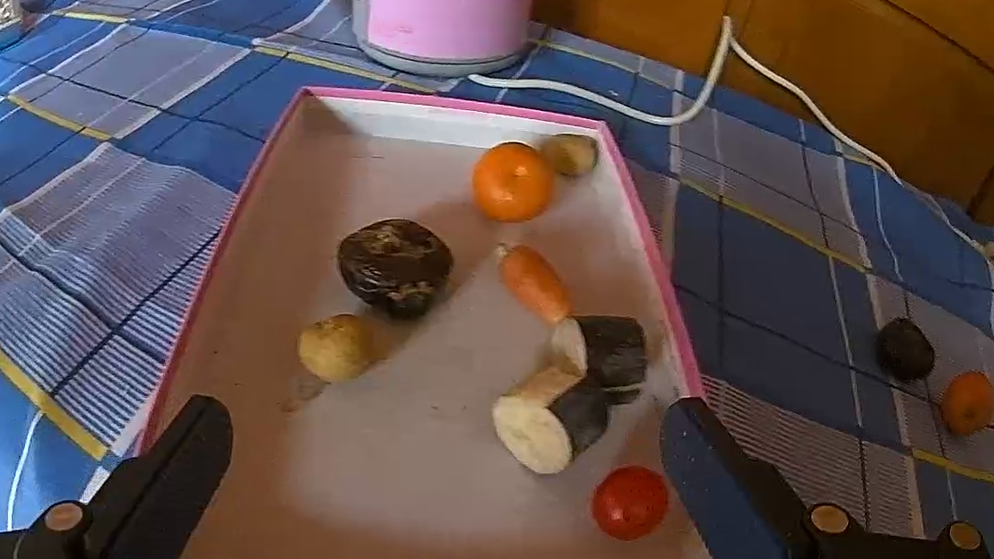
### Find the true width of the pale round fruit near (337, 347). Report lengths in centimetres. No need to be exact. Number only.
3

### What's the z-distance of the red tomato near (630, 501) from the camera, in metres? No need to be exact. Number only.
0.16

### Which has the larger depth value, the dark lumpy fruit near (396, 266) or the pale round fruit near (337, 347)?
dark lumpy fruit

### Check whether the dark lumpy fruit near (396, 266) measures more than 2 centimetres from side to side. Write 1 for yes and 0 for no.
1

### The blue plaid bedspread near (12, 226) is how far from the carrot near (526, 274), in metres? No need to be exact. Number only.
0.28

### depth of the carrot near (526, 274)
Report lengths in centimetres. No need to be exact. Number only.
24

